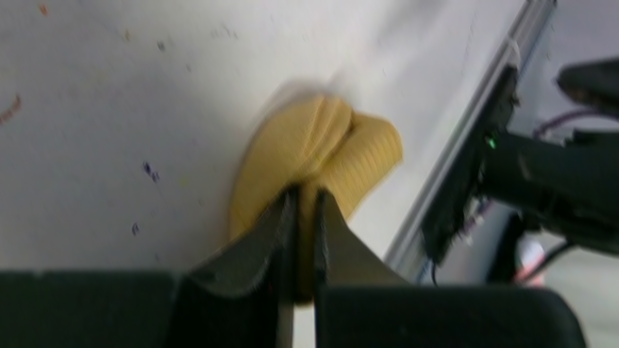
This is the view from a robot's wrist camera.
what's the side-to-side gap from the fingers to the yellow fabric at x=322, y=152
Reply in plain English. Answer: Looks like 0.2 in to the right.
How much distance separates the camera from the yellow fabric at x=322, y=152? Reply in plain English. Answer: I'd say 5.7 in.
